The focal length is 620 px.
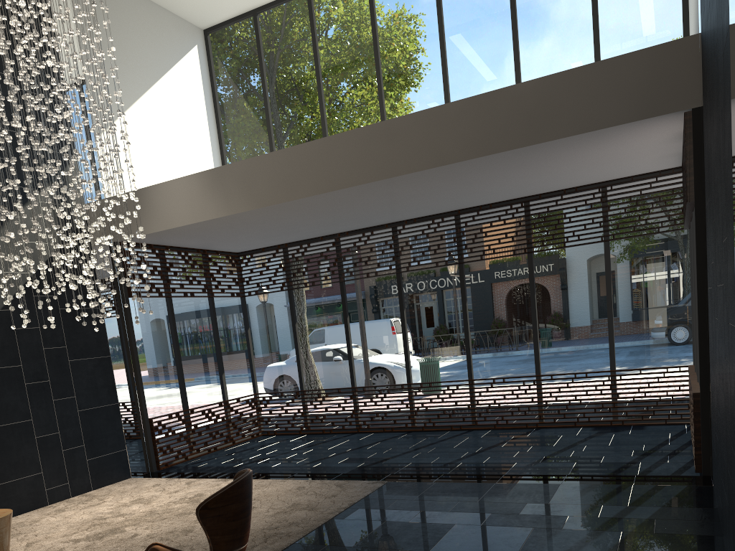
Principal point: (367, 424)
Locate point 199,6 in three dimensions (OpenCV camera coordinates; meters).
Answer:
(-2.25, -5.57, 8.26)

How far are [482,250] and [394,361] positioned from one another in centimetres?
188

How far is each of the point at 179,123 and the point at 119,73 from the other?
102 cm

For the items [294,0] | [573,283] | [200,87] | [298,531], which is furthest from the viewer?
[200,87]

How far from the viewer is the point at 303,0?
8.16 meters

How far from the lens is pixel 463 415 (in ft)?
27.0

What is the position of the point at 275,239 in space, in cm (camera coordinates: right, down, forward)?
(-126, -252, 847)

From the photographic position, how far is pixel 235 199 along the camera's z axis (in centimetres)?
645

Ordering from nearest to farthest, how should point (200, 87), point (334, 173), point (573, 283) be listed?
1. point (334, 173)
2. point (573, 283)
3. point (200, 87)

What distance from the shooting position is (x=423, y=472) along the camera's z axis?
614cm

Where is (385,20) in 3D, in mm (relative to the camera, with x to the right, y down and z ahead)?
(229, -5049, 7738)

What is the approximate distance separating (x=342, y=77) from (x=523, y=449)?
543 cm

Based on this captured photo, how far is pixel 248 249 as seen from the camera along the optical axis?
356 inches

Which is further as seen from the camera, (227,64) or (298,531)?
(227,64)

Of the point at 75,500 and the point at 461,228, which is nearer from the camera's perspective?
the point at 75,500

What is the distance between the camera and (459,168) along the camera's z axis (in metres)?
5.60

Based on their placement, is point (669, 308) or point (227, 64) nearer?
point (669, 308)

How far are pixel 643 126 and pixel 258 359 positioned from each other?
616 cm

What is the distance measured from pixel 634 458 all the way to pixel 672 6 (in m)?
4.75

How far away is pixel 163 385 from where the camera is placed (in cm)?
797

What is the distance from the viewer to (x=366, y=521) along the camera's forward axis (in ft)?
15.6

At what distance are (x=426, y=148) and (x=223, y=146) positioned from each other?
476 cm

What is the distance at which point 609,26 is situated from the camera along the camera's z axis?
670cm
